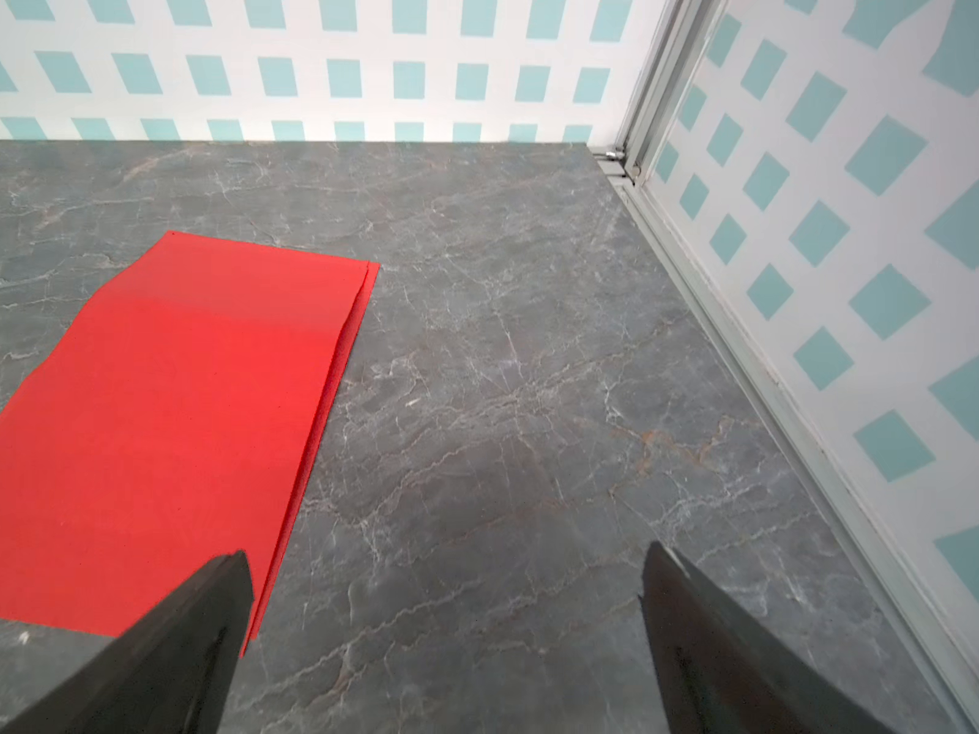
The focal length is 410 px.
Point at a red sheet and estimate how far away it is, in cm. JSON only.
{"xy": [138, 467], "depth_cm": 19.7}
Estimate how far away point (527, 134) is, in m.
0.454
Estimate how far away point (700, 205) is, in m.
0.368
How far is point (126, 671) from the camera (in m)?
0.061
